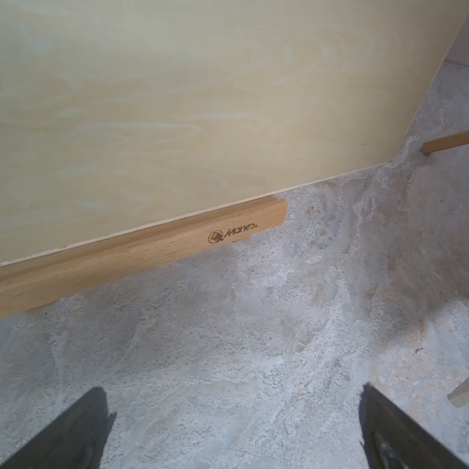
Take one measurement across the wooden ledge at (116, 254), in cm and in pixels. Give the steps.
True size ≈ 2.3 cm
Opposite edges: (111, 237), (123, 277)
Size in pixels = √((123 - 111)² + (277 - 237)²) = 42 px
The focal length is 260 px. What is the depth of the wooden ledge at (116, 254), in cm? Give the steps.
Depth = focal length · true size / size in pixels = 260 · 2.3 / 42 = 14.2 cm
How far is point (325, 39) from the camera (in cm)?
13.7
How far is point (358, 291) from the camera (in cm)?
24.3
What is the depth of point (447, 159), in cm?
34.3
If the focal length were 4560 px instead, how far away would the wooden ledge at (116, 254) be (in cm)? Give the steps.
Depth = focal length · true size / size in pixels = 4560 · 2.3 / 42 = 249.7 cm
